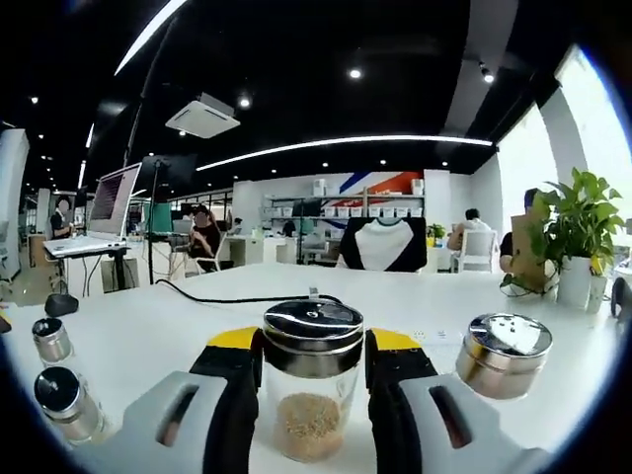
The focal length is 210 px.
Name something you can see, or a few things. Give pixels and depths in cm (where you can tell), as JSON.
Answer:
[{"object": "perforated metal shaker lid", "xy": [504, 354]}, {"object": "white counter", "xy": [148, 331], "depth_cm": 23.3}, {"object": "black cable", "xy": [233, 301]}, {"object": "white pot", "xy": [573, 282]}, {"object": "shiny metal lid", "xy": [313, 328], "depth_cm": 9.2}]

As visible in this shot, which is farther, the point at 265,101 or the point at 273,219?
the point at 273,219

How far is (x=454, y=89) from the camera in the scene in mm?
1861

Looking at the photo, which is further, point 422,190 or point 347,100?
point 422,190

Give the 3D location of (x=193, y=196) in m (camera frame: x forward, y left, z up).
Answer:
(5.202, 3.477, 1.183)

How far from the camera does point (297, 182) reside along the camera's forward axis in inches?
215.94

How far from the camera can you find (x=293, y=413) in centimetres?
8.5

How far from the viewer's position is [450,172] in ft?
13.507

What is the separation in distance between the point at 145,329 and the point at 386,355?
1.191 ft

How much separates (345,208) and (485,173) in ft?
11.407

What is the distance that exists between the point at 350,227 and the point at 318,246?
9.921ft

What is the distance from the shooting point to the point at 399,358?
0.072 meters

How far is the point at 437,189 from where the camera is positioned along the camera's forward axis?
4.189 m

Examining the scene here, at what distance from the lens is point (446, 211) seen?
4049 millimetres

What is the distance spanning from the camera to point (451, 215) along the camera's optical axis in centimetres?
400.4

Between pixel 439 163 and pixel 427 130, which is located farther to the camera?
pixel 439 163

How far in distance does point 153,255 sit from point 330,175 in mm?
4657

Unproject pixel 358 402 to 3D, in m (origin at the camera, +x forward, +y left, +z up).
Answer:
(0.154, -0.044, -0.163)
